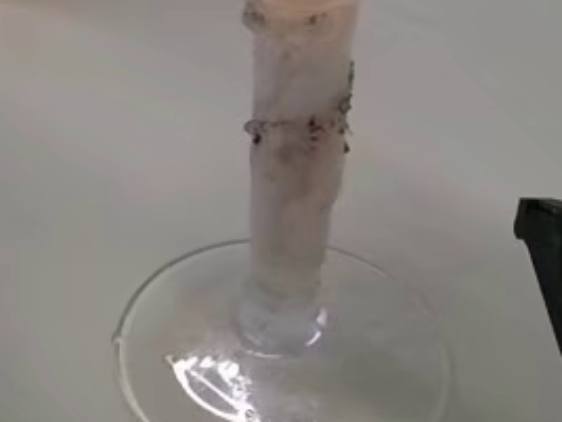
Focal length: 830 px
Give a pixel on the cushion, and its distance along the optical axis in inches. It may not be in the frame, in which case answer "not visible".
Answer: not visible
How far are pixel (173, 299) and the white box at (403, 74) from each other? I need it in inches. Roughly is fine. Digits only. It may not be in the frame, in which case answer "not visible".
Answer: not visible
The stem — depth? I need it in inches. Roughly is fine. Digits only. It may not be in the frame, in which case answer "not visible".
Answer: 6
